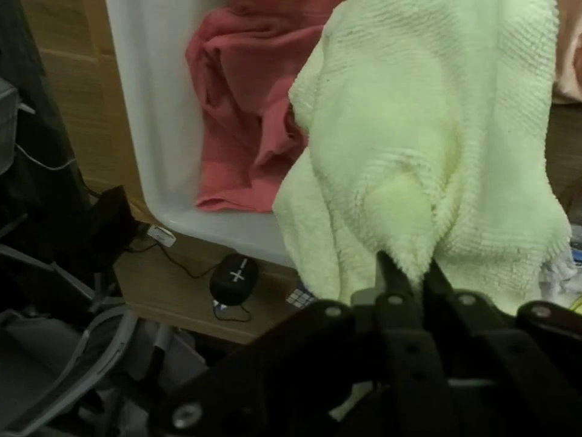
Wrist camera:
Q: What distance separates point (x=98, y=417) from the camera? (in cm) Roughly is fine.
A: I'd say 236 cm.
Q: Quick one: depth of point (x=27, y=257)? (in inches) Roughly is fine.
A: 106 in from the camera.
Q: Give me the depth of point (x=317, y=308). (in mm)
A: It's 120 mm away.
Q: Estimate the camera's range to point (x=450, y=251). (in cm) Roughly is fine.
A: The camera is 16 cm from point (x=450, y=251).
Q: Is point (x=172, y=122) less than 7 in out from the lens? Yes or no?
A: no
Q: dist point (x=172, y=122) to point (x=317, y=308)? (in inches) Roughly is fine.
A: 14 in or so.
